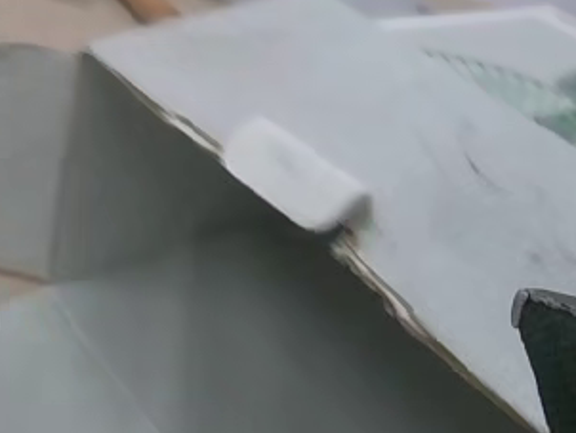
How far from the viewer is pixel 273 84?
0.550 ft

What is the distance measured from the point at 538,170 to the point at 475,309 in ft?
0.188

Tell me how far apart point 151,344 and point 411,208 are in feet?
0.305

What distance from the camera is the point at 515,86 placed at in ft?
0.727

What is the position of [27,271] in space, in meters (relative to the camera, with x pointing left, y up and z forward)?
(0.079, -0.017, 0.217)

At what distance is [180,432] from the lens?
189 millimetres

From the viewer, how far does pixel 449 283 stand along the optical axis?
13.4 centimetres

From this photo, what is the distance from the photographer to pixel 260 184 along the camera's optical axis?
0.462ft

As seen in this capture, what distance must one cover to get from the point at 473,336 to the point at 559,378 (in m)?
0.029

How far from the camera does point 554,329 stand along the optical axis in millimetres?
96

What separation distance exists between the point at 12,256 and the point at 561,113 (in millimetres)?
162

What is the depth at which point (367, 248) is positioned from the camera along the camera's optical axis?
135mm

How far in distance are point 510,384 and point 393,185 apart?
0.049 meters

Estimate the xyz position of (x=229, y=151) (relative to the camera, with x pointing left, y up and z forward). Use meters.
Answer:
(0.011, 0.012, 0.143)

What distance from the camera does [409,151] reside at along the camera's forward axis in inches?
6.47

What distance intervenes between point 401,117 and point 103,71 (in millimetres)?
71

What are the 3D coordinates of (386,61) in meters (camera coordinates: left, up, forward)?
(-0.024, 0.038, 0.194)

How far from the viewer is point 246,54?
0.570ft
